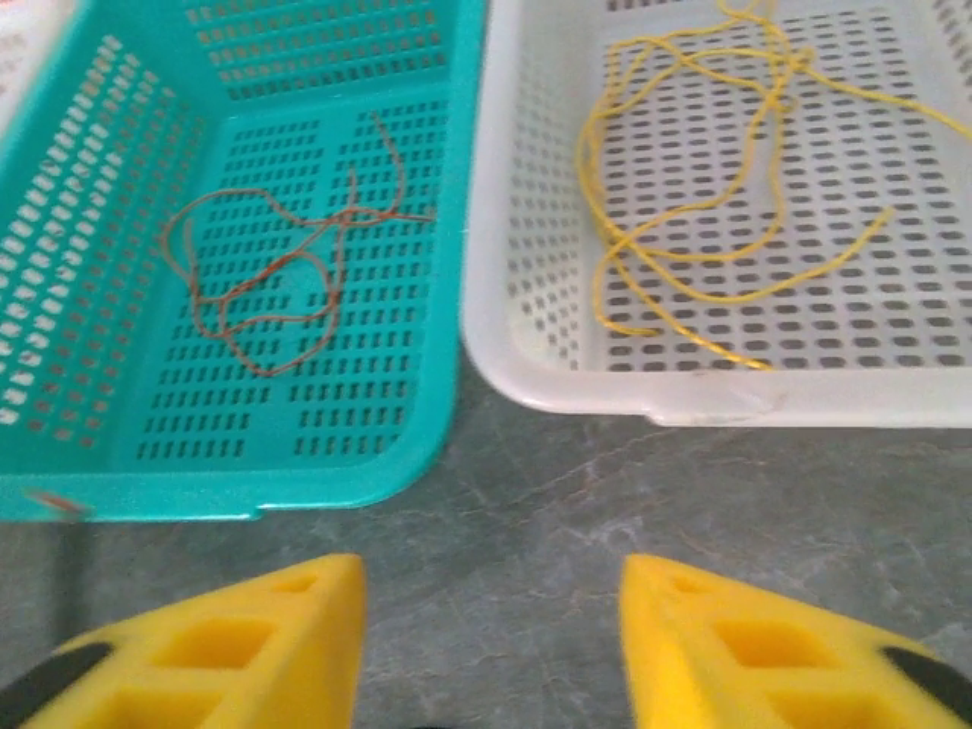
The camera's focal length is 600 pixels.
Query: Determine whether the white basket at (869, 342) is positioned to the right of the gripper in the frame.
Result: Yes.
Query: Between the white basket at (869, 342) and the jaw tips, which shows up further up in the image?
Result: The white basket at (869, 342).
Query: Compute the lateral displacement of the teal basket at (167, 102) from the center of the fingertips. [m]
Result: left 0.223
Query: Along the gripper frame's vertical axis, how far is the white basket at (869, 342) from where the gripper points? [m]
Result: down 0.039
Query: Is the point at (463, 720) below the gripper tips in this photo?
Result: Yes.
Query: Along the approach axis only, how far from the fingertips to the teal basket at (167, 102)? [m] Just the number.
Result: 0.371
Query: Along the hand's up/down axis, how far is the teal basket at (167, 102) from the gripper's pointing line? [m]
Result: up 0.055
